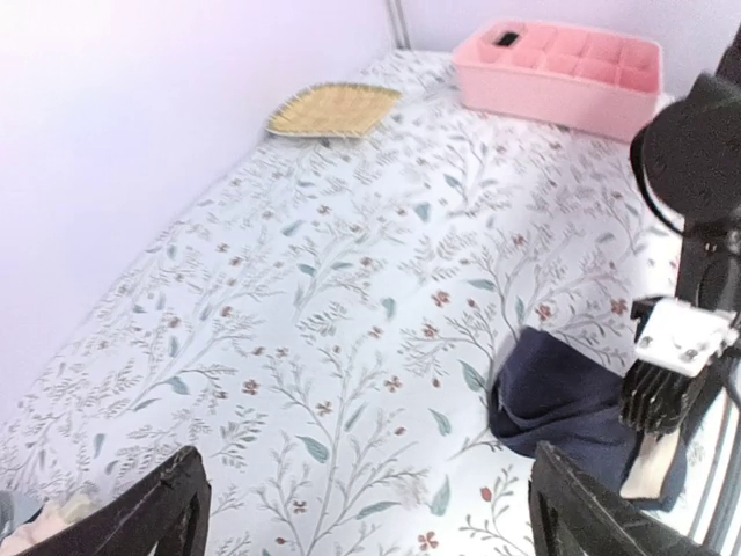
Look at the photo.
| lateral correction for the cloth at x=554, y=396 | Right. |
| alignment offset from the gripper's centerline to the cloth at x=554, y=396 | Right: 14 cm / down: 11 cm. |
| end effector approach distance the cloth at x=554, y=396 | 14 cm. |
